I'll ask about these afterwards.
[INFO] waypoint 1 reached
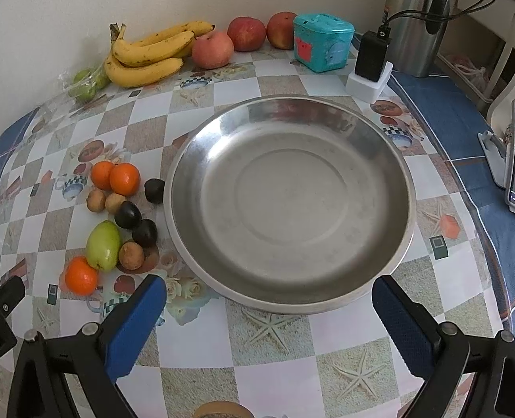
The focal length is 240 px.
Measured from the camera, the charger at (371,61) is 254 mm away.
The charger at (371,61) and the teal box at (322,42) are 81 mm apart.
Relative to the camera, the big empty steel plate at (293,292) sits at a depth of 183 mm.
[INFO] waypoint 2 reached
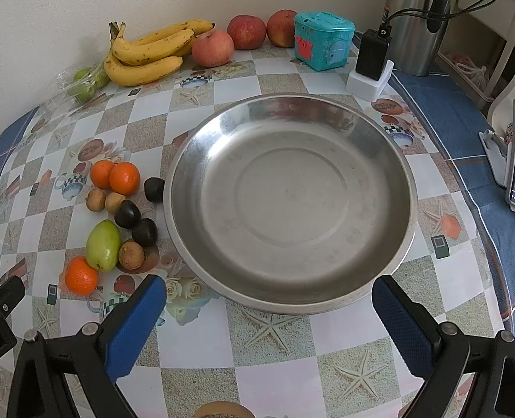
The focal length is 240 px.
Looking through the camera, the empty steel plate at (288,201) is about 231 mm away.
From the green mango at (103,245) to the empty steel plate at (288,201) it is 180 mm.
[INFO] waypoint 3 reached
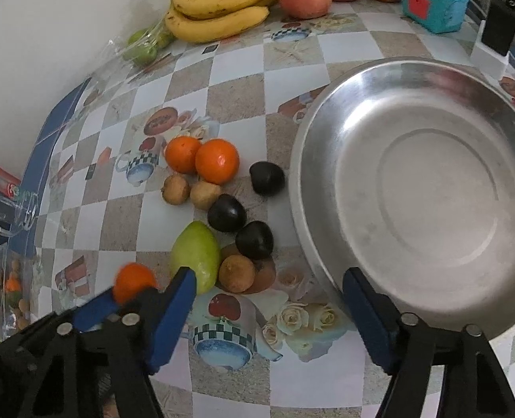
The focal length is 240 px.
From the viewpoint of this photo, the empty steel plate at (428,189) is 148 mm away.
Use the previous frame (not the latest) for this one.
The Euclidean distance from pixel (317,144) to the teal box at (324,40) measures 177 mm.
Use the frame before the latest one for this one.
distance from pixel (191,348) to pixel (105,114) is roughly 368 mm
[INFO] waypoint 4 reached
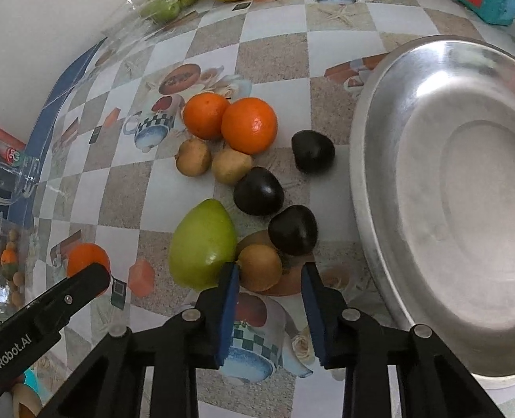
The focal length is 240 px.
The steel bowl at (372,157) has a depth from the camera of 111 mm.
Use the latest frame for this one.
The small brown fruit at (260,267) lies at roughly 118 mm from the camera.
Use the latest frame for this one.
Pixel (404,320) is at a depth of 81 mm.
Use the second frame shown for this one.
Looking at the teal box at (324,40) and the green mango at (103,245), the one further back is the teal box.
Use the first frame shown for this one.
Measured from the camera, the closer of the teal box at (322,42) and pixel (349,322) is pixel (349,322).
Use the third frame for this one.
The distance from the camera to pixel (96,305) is 144 mm.
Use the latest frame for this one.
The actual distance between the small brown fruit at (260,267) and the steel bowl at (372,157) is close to 79 mm.
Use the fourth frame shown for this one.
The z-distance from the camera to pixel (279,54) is 178 mm.
